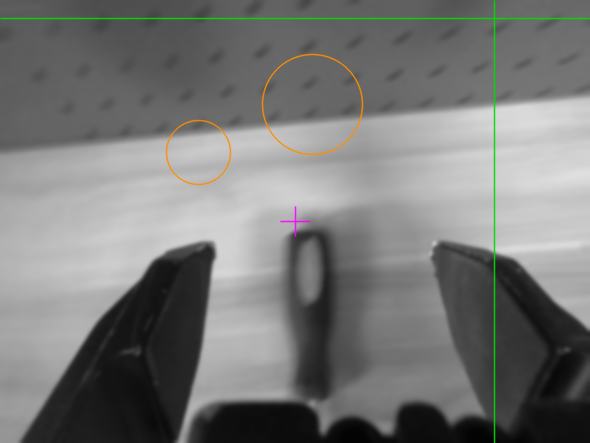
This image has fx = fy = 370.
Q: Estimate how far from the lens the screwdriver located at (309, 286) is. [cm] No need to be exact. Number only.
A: 18
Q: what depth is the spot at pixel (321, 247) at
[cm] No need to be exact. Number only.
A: 19
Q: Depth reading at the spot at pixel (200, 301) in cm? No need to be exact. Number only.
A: 9
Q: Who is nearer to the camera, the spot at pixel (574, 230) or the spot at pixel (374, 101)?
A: spot at pixel (574, 230)
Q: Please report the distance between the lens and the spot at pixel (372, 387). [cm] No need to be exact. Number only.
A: 17
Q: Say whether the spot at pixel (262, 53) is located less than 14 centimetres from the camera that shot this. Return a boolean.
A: False
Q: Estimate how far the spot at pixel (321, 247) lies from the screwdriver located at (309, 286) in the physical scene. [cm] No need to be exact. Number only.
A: 2
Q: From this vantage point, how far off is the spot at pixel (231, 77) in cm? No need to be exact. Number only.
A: 22
